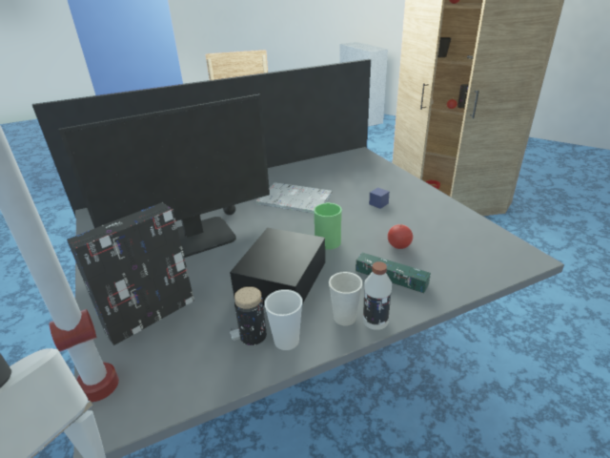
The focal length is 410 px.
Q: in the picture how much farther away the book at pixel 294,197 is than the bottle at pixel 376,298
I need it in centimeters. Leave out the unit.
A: 58.2
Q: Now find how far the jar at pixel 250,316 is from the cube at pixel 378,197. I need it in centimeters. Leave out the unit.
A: 70.4
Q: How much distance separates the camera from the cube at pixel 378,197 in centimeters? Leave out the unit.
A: 139.6
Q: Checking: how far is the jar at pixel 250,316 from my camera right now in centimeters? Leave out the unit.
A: 86.6
